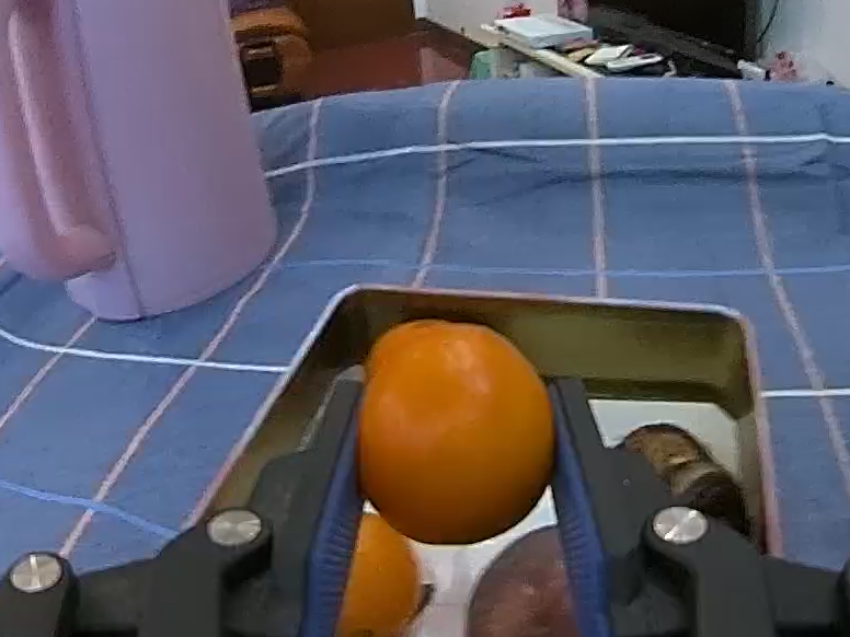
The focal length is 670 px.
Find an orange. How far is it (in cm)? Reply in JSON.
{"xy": [456, 432], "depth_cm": 9.8}
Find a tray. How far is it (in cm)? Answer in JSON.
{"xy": [553, 322], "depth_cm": 23.7}
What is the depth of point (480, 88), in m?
0.415
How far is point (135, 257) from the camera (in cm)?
31.3
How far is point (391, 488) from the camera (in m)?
0.098
